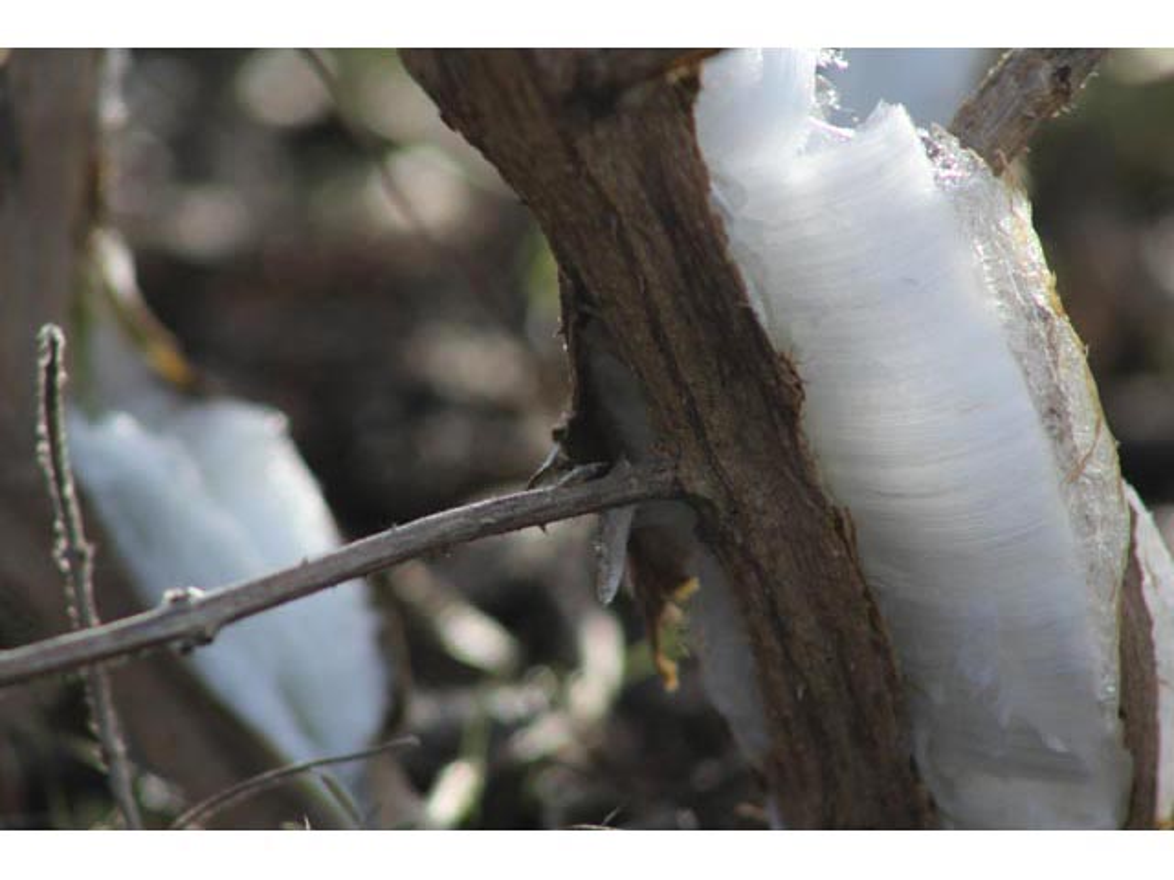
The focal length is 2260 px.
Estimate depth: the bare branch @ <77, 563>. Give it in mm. Maybe 220 mm.
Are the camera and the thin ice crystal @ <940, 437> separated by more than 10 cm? yes
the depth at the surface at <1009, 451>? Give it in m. I'd say 0.199 m.
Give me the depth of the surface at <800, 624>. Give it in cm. That's 21.1 cm.
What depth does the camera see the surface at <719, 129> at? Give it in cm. That's 19.0 cm.
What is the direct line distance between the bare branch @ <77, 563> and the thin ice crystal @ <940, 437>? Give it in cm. My estimate is 8.5 cm.
